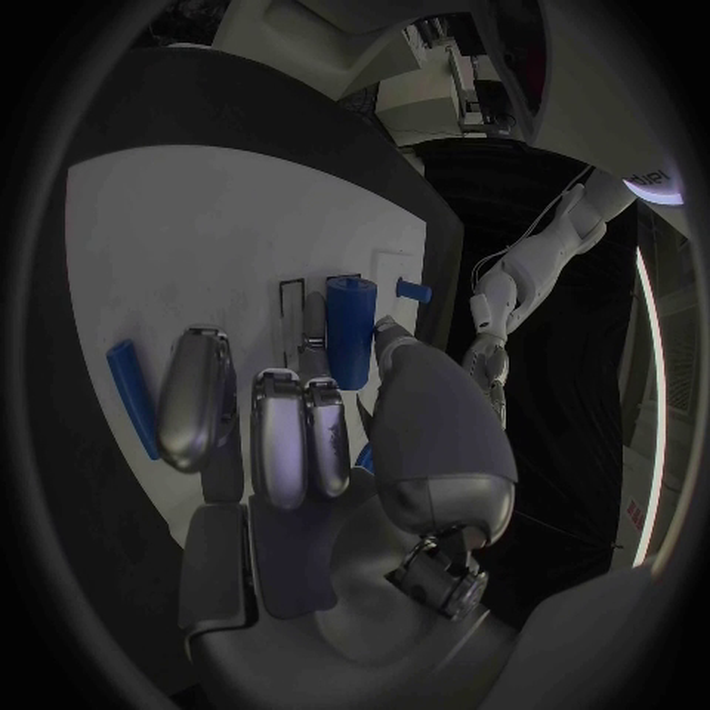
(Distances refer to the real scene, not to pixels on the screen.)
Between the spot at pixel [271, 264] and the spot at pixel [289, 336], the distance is 4 cm.
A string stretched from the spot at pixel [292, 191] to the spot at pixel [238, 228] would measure 5 cm.
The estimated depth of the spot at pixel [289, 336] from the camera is 14 cm.
